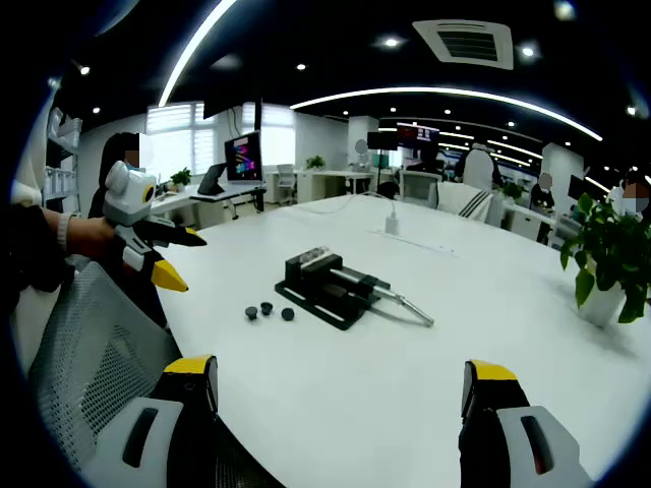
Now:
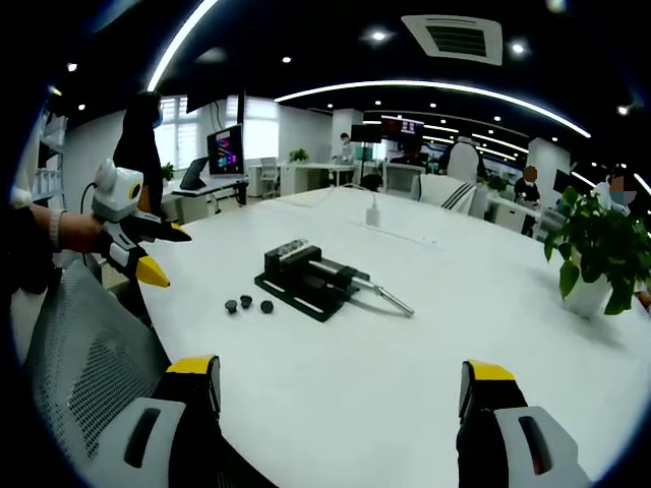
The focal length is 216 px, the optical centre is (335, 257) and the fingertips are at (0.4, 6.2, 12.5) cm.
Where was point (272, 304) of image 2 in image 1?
[293, 312]
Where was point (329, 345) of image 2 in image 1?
[346, 351]
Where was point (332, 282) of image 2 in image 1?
[353, 290]
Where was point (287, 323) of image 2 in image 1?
[307, 331]
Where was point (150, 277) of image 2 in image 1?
[166, 281]
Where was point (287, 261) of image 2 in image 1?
[308, 269]
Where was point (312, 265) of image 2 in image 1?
[333, 274]
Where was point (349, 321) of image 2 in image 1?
[370, 330]
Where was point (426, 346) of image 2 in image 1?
[445, 354]
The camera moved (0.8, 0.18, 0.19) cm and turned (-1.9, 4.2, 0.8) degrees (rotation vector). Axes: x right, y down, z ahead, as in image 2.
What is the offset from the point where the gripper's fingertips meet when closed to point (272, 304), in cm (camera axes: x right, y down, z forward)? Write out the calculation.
In image 1: (293, 312)
Lens distortion: small
With the camera's turn undone = (293, 312) rotated by (1.9, -4.2, -0.8) degrees = (277, 306)
Shift in x = 277 - 272 = 5 px, too small to triangulate
Depth by eye ~ 27.5 cm
Right of the camera ~ -8.4 cm
Down from the camera ~ 6.3 cm
From the fingertips = (right, down, depth) - fingertips = (-8.4, 6.3, 27.5) - (0.4, 6.2, 12.5) = (-8.8, 0.1, 15.0) cm
Is that point where the fingertips would close? no
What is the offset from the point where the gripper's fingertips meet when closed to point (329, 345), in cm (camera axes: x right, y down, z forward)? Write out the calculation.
In image 1: (346, 351)
Lens distortion: small
With the camera's turn undone = (346, 351) rotated by (1.9, -4.2, -0.8) degrees = (331, 342)
Shift in y = 342 - 345 = -3 px, too small to triangulate
Depth by eye ~ 23.1 cm
Right of the camera ~ -0.7 cm
Down from the camera ~ 9.9 cm
From the fingertips = (right, down, depth) - fingertips = (-0.7, 9.9, 23.1) - (0.4, 6.2, 12.5) = (-1.1, 3.7, 10.6) cm
Is that point where the fingertips would close? no
